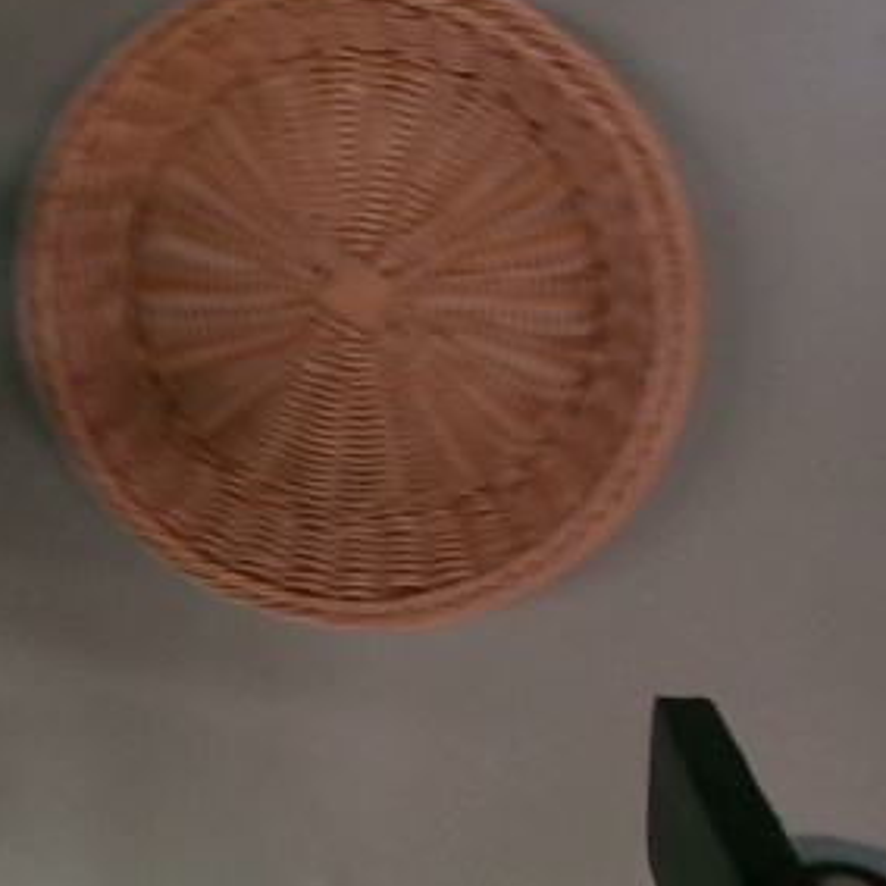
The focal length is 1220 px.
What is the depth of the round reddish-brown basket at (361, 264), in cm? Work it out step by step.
Physical span ≈ 29.3 cm
Edge pixels: (20, 292), (696, 292)
Span in pixels = 696 - 20 = 676 px
Distance = focal length * physical span / span in pixels = 1220 * 29.3 / 676 = 52.9 cm
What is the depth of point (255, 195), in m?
0.554
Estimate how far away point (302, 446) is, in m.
0.577
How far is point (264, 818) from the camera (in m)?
0.647
